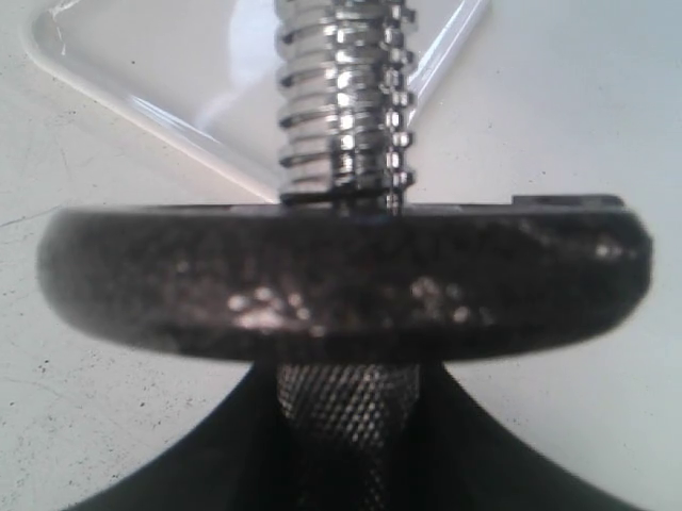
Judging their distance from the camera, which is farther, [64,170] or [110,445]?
[64,170]

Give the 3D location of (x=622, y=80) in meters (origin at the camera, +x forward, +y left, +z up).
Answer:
(0.359, -0.192, 0.103)

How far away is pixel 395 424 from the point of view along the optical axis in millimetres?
85

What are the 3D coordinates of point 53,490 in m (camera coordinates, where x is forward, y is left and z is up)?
(0.179, 0.097, -0.088)

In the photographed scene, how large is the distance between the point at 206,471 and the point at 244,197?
0.193 m

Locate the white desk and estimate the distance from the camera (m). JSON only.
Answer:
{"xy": [575, 106], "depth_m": 0.337}

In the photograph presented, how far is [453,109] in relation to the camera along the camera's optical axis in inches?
12.39

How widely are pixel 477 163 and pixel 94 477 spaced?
9.20 inches

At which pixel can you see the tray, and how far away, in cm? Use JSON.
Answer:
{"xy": [161, 118], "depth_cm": 26.0}

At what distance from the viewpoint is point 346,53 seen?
8.1 centimetres

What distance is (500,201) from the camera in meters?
0.285

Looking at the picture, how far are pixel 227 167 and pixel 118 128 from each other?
5.6 centimetres

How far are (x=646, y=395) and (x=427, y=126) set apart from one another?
174 millimetres

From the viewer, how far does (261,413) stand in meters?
0.081

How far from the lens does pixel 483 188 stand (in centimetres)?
28.7

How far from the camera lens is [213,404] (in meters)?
0.203

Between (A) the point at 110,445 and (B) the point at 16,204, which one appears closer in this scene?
(A) the point at 110,445

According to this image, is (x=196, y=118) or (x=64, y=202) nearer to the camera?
(x=64, y=202)

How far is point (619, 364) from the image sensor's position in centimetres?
25.0
